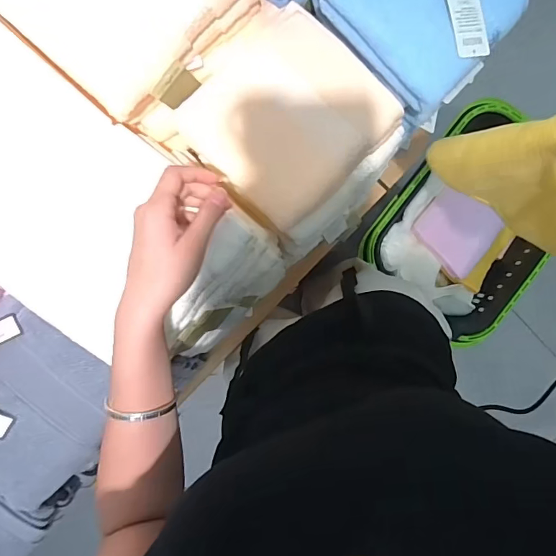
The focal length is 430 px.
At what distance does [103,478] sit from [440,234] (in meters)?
0.87

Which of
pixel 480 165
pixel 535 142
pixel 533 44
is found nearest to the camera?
pixel 535 142

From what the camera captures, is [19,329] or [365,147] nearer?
[365,147]

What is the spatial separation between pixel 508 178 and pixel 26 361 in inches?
21.40

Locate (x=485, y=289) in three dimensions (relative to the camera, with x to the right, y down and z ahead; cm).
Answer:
(53.6, 2.9, 103.4)

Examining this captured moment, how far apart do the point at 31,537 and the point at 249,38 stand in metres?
0.59

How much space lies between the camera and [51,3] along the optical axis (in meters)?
0.41

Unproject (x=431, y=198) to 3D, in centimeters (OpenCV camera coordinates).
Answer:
(36.7, -18.9, 96.9)

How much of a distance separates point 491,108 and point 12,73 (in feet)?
2.90

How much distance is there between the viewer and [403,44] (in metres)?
0.43

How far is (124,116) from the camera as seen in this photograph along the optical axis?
17.17 inches

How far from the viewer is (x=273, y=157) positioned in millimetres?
443

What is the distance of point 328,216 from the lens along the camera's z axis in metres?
0.53

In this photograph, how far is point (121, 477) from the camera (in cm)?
37.9

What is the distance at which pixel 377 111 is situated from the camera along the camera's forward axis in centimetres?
42.7

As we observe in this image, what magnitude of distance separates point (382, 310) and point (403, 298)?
2.14 inches

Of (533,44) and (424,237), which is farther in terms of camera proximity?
(533,44)

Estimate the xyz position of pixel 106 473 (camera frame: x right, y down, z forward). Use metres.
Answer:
(-0.140, 0.164, 0.384)

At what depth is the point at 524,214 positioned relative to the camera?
0.46 m

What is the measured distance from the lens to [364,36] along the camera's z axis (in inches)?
17.06

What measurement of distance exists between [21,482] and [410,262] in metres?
0.82

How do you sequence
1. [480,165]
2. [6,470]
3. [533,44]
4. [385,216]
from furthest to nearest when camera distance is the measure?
[533,44] → [385,216] → [6,470] → [480,165]
